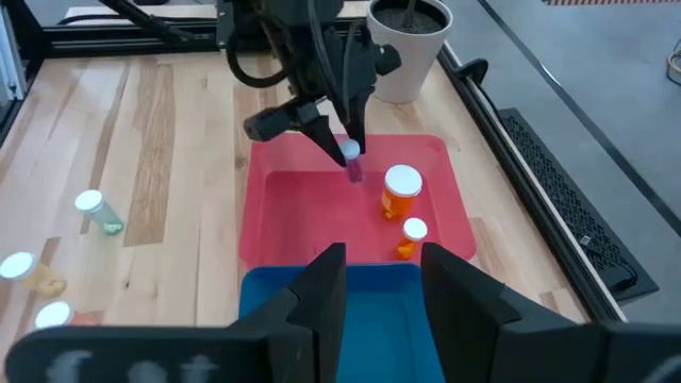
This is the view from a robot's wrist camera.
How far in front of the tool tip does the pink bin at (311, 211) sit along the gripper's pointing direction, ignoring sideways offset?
0.344 m from the fingertips.
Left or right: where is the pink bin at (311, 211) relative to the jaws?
The answer is left.
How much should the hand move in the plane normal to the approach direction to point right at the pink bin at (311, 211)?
Move 0.059 m to the left and 0.129 m down.
